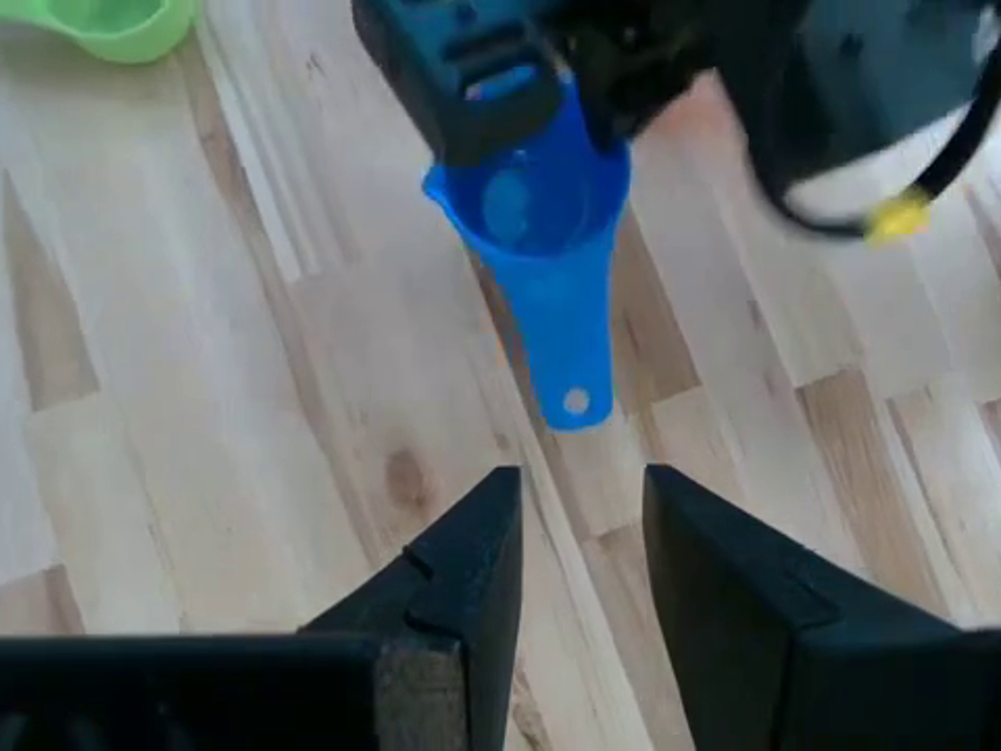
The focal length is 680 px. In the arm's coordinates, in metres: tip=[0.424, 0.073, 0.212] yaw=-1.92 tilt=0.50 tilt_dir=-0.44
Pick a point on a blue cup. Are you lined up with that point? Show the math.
Blue cup: at (534, 205)
Spot straight below the gripper: (526, 481)
Gap right in the image ≈ -0.004 m
Gap up in the image ≈ 0.088 m
Image right, in the arm's axes = (cos(yaw), sin(yaw)) = (cos(-1.92), sin(-1.92)) = (-0.342, -0.940)
Image up, in the arm's axes = (-sin(yaw), cos(yaw)) = (0.940, -0.342)
Move = gap right * image right + gap up * image up = -0.004 * (-0.342, -0.940) + 0.088 * (0.940, -0.342) = (0.084, -0.026) m
Goal = tip + move = (0.424, 0.073) + (0.084, -0.026) = (0.508, 0.047) m
Distance to move = sqrt(0.084^2 + (-0.026)^2) = 0.088 m
Lined up (within 0.02 m)? 0.088 >= 0.02, so no
